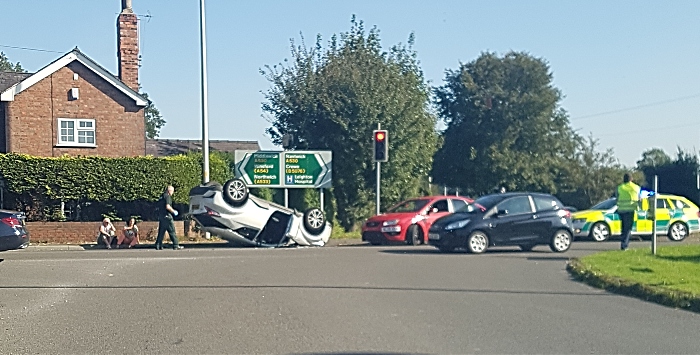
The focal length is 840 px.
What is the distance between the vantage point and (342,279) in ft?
46.4

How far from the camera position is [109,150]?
32.4 meters

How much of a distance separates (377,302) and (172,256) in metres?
9.06

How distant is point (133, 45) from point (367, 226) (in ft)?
47.3

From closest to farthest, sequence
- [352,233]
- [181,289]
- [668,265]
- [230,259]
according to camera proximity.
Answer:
[181,289]
[668,265]
[230,259]
[352,233]

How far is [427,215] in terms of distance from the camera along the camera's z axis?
24.8 m

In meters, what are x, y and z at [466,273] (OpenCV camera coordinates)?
(2.12, 1.75, 15.34)

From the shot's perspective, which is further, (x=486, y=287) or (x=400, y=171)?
(x=400, y=171)

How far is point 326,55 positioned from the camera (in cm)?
3453

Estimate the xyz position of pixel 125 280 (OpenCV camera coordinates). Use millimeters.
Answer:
(-3742, 1717, 14039)

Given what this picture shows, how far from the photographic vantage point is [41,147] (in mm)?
31359

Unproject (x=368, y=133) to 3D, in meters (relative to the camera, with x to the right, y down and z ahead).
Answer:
(0.71, -1.69, 32.31)

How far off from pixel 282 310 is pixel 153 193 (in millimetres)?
16964

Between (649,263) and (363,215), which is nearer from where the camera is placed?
(649,263)

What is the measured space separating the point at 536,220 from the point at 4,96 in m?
20.4

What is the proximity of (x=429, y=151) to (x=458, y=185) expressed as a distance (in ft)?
92.3

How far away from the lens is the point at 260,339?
877cm

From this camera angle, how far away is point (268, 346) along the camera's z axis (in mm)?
8398

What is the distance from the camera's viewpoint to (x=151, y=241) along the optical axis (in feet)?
84.4

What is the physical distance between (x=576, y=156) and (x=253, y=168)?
32.4m

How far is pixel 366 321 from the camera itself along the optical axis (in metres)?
9.84

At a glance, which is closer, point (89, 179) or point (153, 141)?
point (89, 179)

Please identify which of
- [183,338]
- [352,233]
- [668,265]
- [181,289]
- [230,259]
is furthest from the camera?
[352,233]
